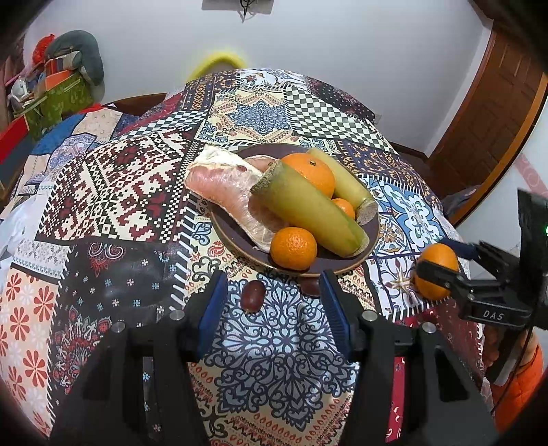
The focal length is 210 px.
depth to the point at (258, 191): 155 millimetres
measured depth of the point at (254, 300): 146 millimetres
farther item, the point at (439, 249) vs the point at (194, 370): The point at (439, 249)
